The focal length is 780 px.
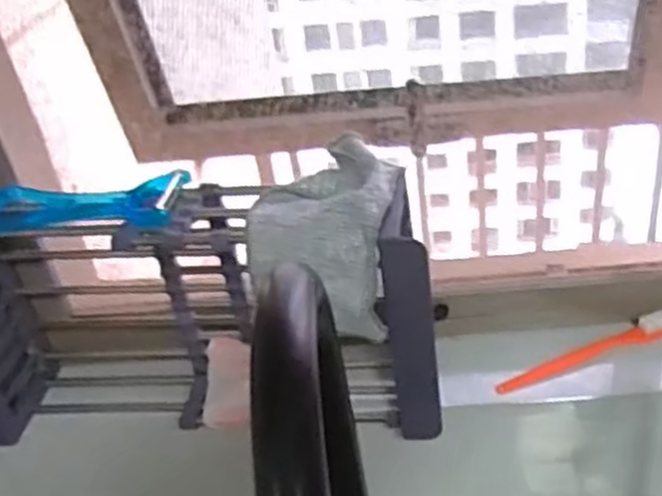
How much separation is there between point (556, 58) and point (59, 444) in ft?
1.92

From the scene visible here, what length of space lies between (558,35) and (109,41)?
1.439 ft

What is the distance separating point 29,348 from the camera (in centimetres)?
67.8

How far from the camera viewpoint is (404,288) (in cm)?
51.6

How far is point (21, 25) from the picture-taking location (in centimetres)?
90.8

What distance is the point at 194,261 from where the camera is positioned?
0.63 m

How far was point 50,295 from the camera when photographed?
66.8cm

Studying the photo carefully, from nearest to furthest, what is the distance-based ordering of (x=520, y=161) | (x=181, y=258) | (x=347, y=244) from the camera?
(x=347, y=244) → (x=181, y=258) → (x=520, y=161)

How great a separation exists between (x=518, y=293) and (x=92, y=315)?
0.36 metres

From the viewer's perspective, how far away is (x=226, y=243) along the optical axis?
20.93 inches

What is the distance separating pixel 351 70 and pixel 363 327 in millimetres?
306

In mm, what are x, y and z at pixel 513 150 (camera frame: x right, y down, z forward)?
(205, -109, 854)

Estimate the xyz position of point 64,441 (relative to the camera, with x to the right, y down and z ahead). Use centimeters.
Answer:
(-22.4, 16.6, 69.8)

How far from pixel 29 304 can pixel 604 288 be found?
0.48m

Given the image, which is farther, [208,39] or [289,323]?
[208,39]

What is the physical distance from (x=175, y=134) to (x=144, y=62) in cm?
9.8

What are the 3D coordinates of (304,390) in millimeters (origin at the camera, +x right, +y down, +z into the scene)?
(-9, 54, 297)

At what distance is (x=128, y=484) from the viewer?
0.72 meters

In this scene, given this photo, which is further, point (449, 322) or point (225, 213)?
point (449, 322)

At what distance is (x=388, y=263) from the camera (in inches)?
19.78

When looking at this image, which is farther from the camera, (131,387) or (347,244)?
(131,387)

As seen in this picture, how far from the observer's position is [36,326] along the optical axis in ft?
2.22

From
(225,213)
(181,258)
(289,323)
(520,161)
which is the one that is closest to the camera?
(289,323)
